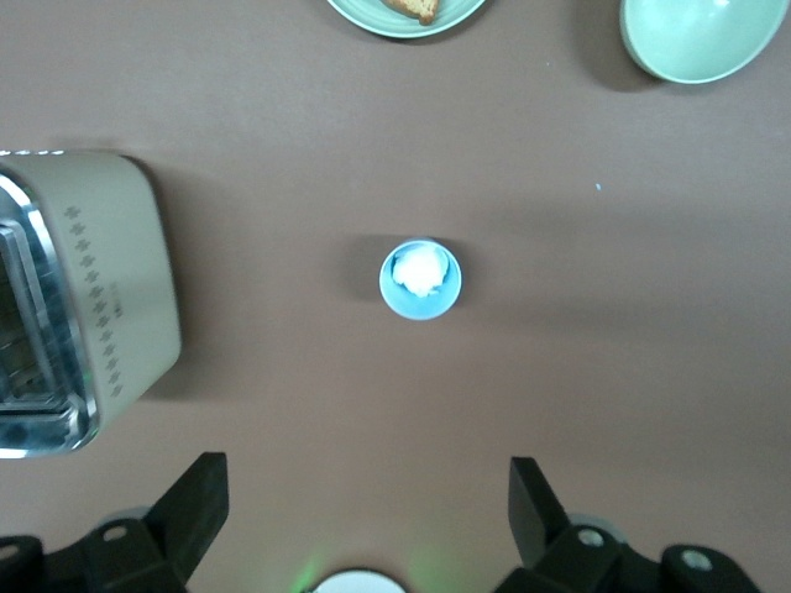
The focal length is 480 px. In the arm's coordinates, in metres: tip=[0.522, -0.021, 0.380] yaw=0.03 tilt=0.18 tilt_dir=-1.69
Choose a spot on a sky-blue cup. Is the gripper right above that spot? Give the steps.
Sky-blue cup: pixel (415, 308)
Where the gripper would land: (398, 271)
Error right in the picture: about 0.018 m
Error up in the picture: about -0.037 m
Picture right, in the arm's axes = (cos(yaw), sin(yaw)) = (cos(0.03), sin(0.03)) = (1.000, 0.030)
Picture up, in the arm's axes = (-sin(yaw), cos(yaw)) = (-0.030, 1.000)
Move = error right * picture right + error up * picture up = 0.018 * (1.000, 0.030) + (-0.037) * (-0.030, 1.000) = (0.019, -0.036) m
New position = tip + move = (0.522, -0.021) + (0.019, -0.036) = (0.541, -0.057) m
Length of the move = sqrt(0.019^2 + (-0.036)^2) = 0.041 m
Lined up (within 0.02 m)? 0.041 >= 0.02, so no
